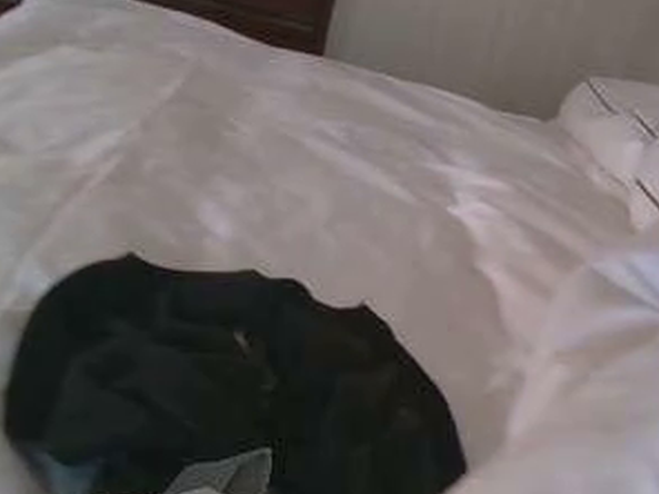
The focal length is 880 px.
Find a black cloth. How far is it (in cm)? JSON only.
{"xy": [152, 370], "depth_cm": 46.0}
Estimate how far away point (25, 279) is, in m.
0.598
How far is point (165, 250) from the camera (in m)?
0.713
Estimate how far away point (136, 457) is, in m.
0.424
